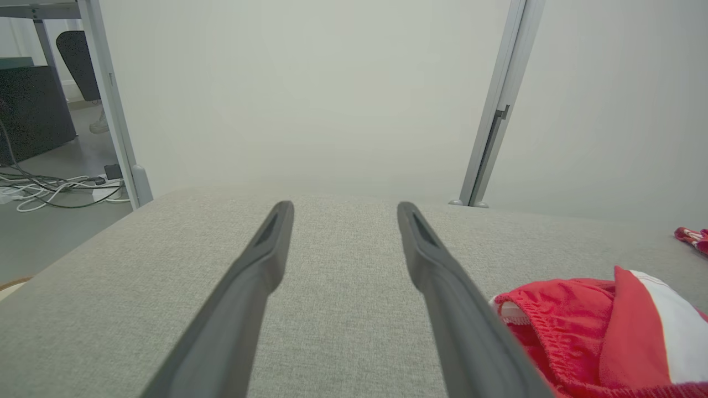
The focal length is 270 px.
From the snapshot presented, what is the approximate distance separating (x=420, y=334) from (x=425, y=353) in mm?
16

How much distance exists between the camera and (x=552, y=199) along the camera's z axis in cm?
71.7

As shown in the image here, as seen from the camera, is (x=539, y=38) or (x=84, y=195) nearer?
(x=539, y=38)

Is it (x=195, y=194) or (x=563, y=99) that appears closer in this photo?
(x=195, y=194)

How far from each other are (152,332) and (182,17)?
2.315 feet

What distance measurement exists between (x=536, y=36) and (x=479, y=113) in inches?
7.48

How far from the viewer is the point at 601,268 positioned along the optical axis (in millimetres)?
310

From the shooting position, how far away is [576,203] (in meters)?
0.713

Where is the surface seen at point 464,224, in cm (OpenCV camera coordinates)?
(16.1, 4.7, 39.1)

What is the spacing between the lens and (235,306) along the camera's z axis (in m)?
0.067

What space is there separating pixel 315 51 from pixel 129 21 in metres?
0.472

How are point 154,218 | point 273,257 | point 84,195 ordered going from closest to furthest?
point 273,257 < point 154,218 < point 84,195

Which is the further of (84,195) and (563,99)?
(84,195)

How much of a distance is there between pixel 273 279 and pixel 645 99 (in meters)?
0.890

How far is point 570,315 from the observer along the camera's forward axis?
0.642 feet

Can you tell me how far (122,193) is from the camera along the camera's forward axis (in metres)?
1.096

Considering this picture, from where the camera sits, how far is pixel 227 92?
0.683 metres

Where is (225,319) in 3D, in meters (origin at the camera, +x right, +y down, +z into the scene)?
(-0.031, 0.031, 0.064)

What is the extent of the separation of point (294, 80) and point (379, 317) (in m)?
0.589

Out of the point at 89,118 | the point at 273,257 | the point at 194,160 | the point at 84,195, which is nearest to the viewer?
the point at 273,257

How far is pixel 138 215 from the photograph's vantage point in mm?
382

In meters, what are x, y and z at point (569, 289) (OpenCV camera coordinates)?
(0.171, 0.078, 0.209)

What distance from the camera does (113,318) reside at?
8.71 inches
